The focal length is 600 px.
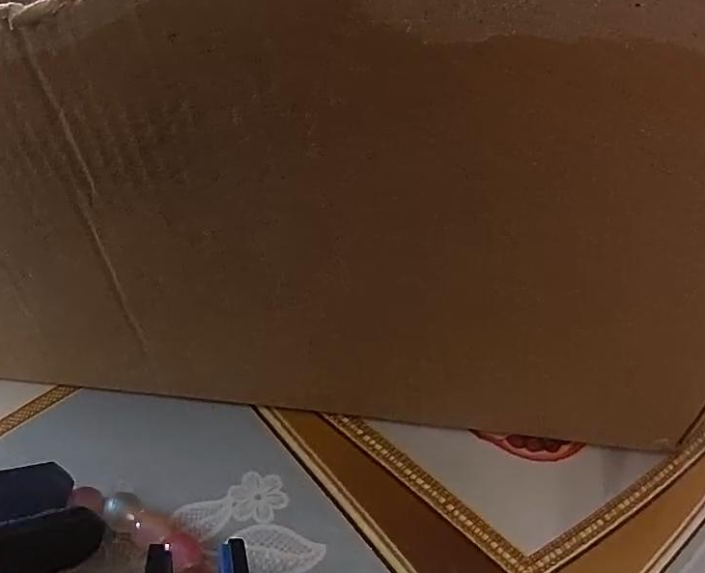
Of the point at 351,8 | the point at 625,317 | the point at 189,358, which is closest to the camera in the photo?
the point at 351,8

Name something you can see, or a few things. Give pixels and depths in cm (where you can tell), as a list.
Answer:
- box [332, 173]: 9.4 cm
- bracelet [131, 511]

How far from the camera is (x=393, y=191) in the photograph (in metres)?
0.095

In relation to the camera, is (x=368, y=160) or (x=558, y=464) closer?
(x=368, y=160)

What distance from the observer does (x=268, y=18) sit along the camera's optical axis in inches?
2.97

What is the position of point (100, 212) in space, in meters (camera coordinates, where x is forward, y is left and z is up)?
(0.104, 0.046, 0.015)

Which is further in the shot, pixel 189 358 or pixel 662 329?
pixel 189 358

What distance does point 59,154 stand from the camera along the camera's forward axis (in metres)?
0.094

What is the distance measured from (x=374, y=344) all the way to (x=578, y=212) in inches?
2.02

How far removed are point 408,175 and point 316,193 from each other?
1.6 centimetres

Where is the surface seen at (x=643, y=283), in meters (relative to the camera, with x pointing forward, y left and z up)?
(0.099, -0.053, 0.003)

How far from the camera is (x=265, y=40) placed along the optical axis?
0.078 m

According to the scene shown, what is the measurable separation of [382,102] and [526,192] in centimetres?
2.6

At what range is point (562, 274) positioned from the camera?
0.332ft

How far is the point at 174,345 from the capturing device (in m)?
0.132

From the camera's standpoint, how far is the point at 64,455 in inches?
5.47

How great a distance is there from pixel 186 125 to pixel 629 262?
7.6 cm

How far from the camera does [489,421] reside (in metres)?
0.135
